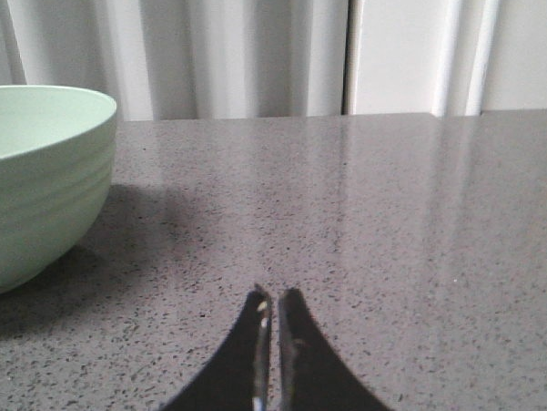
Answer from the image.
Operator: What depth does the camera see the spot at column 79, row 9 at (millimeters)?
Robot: About 582 mm.
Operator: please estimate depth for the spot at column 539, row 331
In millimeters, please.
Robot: About 237 mm.
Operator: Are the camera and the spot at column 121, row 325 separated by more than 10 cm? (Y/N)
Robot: Y.
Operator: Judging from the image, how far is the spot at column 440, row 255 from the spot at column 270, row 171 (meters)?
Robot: About 0.199 m.
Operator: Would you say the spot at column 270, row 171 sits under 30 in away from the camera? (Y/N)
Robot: Y.
